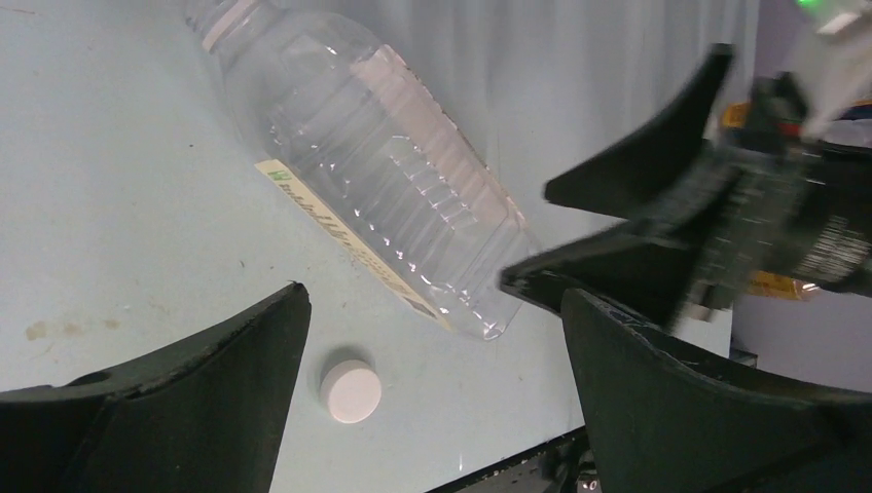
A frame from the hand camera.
Query: Is the gripper to the left or right of the bottle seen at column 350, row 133 in the image?
A: left B: right
Result: B: right
Query: Should the robot shift its gripper right or left to close the space between the gripper and the white cap seen at column 353, row 384?
A: right B: left
Result: B: left
Query: Along the gripper's pointing axis, does a displacement of 0.047 m leave the fingertips short of the plane level with the bottle?
A: Yes B: No
Result: A: Yes
